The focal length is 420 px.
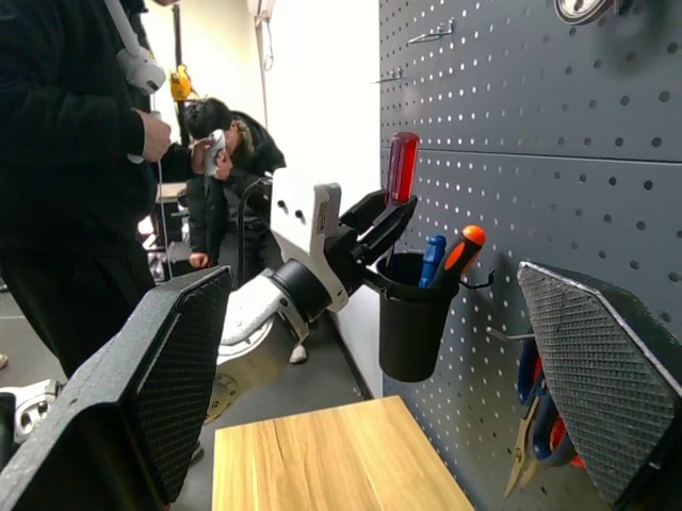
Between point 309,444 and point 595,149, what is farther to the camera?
point 309,444

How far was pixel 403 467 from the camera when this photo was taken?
1.733ft

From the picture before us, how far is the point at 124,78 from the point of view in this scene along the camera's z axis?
2.977 feet

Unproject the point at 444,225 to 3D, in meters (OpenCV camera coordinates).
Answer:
(0.131, -0.032, 0.485)

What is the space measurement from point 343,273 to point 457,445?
1.161 ft

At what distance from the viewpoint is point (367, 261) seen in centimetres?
34.6

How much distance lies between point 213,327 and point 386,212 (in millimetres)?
283

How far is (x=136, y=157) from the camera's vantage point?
0.853 m

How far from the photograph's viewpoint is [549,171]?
0.313 m

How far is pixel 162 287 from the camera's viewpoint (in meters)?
0.085

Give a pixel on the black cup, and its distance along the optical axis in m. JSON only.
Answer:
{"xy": [413, 320], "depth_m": 0.396}

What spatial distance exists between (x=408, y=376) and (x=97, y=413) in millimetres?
407

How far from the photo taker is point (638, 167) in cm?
24.3

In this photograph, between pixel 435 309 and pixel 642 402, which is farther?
pixel 435 309

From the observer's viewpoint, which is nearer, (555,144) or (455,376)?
(555,144)

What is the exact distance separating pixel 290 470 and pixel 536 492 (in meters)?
0.301

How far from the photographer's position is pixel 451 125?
44.3 cm

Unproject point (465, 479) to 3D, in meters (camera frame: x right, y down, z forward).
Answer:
(0.169, 0.287, 0.520)
